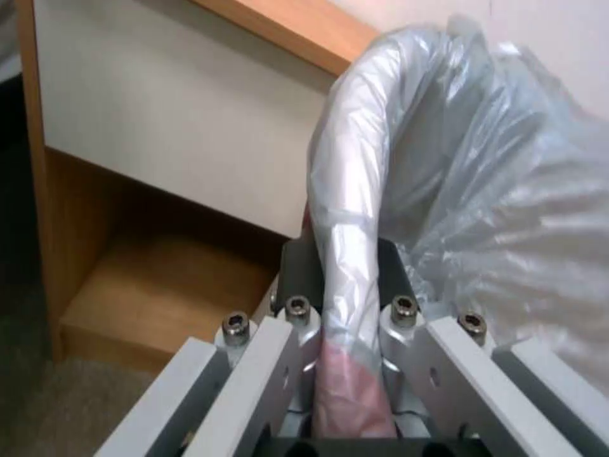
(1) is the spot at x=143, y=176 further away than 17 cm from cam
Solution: Yes
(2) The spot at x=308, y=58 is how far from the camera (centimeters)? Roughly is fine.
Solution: Along the camera's viewing axis, the spot at x=308, y=58 is 25 cm out.
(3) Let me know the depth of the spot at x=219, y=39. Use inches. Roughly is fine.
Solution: The spot at x=219, y=39 sits 10 in from the camera.
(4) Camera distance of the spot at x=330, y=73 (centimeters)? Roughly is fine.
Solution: From the viewpoint of this photo, the spot at x=330, y=73 is 27 cm away.
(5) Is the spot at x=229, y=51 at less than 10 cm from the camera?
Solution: No
